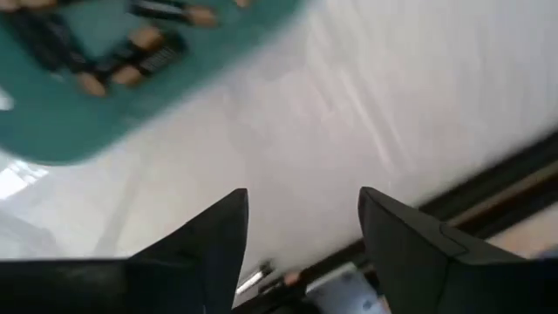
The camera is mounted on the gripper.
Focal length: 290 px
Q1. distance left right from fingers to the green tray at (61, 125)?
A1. Best guess: 14.6 centimeters left.

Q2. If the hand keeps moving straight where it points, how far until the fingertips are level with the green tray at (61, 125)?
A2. Still 7.7 centimeters.

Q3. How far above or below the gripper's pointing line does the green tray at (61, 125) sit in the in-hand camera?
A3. A correction of 1.3 centimeters up.

